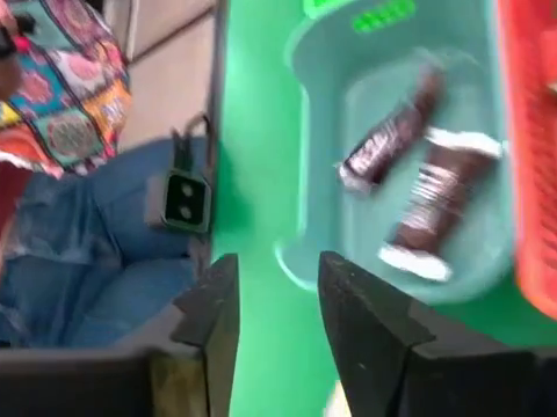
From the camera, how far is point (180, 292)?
Roughly 21.1 inches.
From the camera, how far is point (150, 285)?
Roughly 21.8 inches.
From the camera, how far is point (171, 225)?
Roughly 10.8 inches.
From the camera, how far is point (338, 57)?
Roughly 9.2 inches.
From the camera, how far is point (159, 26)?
Roughly 80.1 inches.
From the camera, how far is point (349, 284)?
Roughly 3.3 inches.
